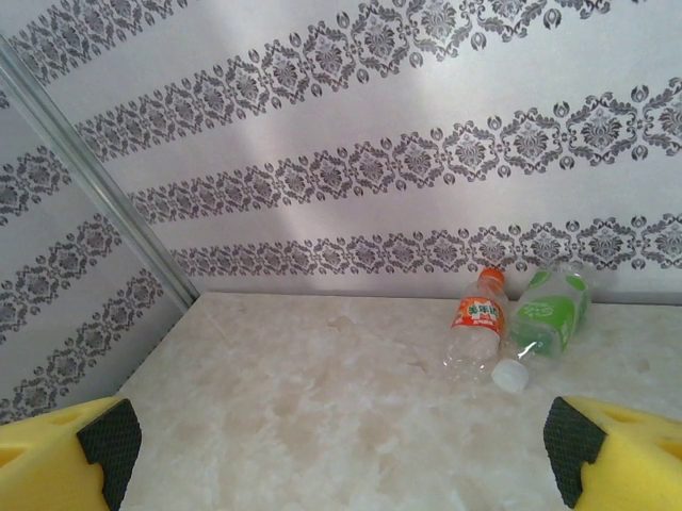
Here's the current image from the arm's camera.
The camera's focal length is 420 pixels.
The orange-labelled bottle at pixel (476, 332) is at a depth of 44.7 centimetres.
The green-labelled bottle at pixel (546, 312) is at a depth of 42.6 centimetres.
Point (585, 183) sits 41.7 centimetres from the camera.
